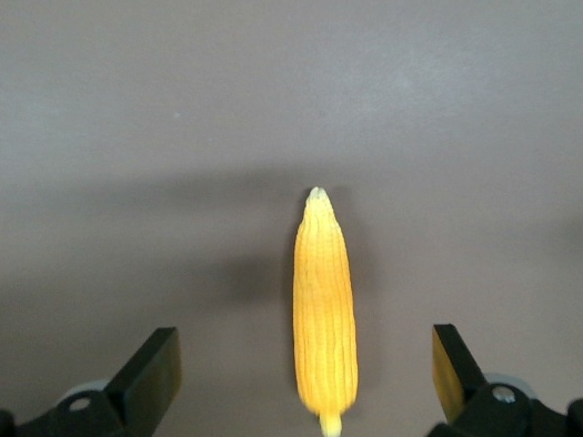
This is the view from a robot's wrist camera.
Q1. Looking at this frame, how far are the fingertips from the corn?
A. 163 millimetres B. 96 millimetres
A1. A

